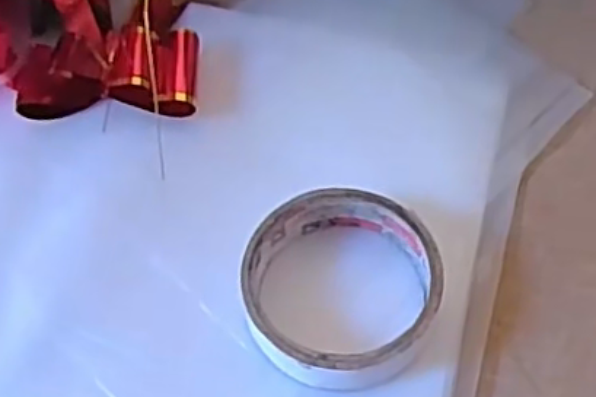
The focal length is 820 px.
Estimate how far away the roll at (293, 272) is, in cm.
36.2
